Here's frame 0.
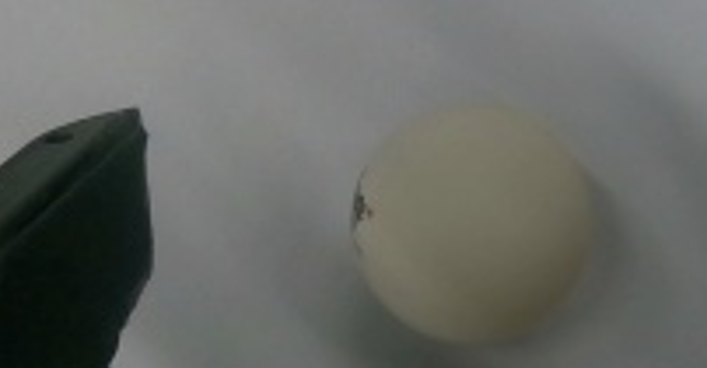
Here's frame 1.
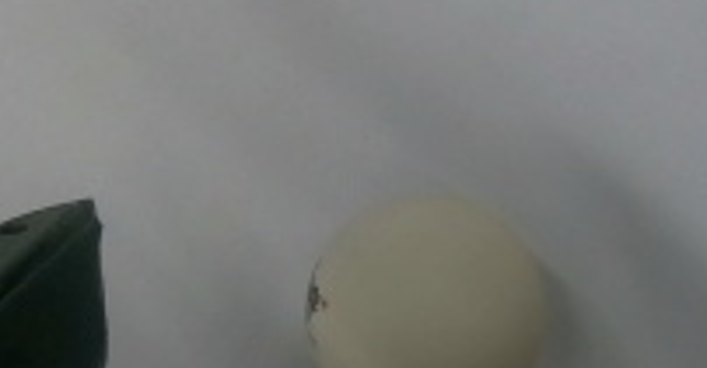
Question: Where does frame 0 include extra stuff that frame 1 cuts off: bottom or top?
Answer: bottom

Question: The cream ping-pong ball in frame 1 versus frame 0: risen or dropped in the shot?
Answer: dropped

